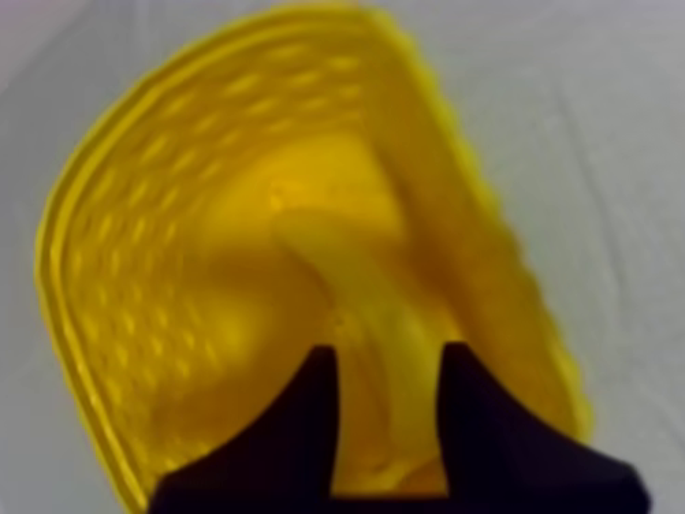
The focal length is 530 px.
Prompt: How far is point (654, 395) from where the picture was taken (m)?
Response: Point (654, 395) sits about 0.239 metres away.

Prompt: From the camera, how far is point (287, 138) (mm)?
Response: Its depth is about 269 millimetres.

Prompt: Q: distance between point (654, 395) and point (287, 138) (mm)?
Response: approx 238 millimetres

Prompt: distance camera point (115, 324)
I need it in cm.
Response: Point (115, 324) sits about 24.6 centimetres away.

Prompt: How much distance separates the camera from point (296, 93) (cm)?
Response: I'd estimate 23.6 centimetres.

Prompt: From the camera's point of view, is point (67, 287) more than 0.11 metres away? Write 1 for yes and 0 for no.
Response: 1

